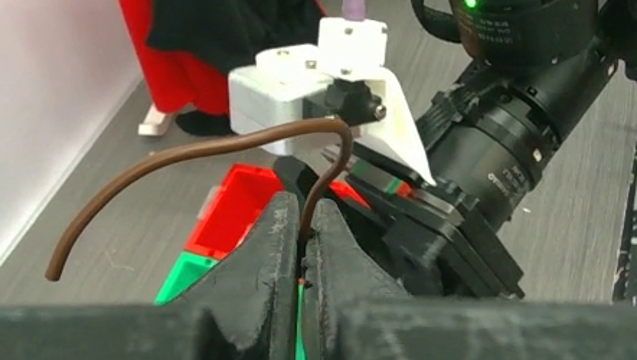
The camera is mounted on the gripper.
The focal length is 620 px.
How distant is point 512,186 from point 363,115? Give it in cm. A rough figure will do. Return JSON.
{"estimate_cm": 9}
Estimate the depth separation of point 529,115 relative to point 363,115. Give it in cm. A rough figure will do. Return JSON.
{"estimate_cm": 5}
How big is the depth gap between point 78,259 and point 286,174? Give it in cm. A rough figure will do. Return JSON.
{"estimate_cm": 50}
